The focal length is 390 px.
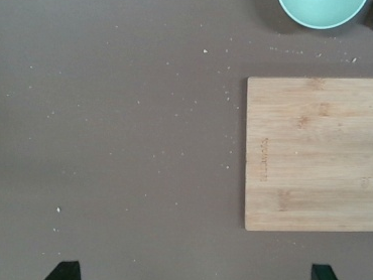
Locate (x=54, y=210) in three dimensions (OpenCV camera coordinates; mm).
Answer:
(-208, 111, 641)

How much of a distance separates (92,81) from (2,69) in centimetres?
13.1

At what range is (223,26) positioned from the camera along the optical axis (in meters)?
0.54

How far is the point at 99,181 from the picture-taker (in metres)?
0.62

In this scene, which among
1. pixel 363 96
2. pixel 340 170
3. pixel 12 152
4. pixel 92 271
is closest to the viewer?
pixel 363 96

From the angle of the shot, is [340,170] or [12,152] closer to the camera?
[340,170]

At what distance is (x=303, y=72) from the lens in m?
0.54

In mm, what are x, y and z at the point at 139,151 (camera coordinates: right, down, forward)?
(-69, 17, 599)

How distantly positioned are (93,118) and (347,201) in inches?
15.78

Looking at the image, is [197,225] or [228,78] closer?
[228,78]

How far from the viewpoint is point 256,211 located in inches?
23.28

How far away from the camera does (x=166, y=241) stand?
2.084ft

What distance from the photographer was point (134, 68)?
1.856ft

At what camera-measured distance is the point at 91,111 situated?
590mm

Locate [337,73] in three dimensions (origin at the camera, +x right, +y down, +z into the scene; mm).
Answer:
(214, -95, 534)

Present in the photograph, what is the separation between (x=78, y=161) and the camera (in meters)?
0.61

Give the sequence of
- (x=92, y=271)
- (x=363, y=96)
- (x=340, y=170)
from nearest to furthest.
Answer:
1. (x=363, y=96)
2. (x=340, y=170)
3. (x=92, y=271)

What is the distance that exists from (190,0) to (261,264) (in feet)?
1.38

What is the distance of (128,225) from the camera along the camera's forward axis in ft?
2.08

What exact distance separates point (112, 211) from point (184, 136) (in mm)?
171

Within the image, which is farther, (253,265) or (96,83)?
(253,265)

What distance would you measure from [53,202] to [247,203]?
30.6 cm

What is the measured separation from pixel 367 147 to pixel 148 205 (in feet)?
1.12
